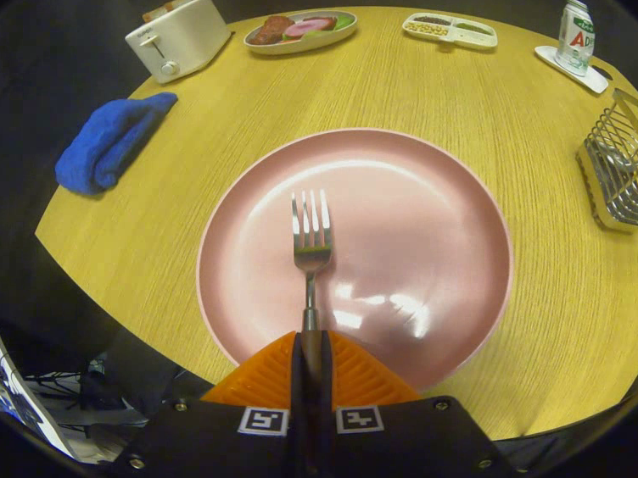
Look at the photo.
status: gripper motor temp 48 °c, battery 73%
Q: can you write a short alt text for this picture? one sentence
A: a gripper with orange fingers holds a fork over a pink plate on a table.
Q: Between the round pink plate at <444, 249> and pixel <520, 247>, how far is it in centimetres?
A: 6.3 cm.
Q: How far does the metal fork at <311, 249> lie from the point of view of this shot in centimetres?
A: 18.1 cm.
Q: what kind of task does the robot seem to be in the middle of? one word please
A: tableware-handling
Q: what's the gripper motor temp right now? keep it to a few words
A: 48 °c
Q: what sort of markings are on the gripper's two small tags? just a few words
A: black and white square patterns
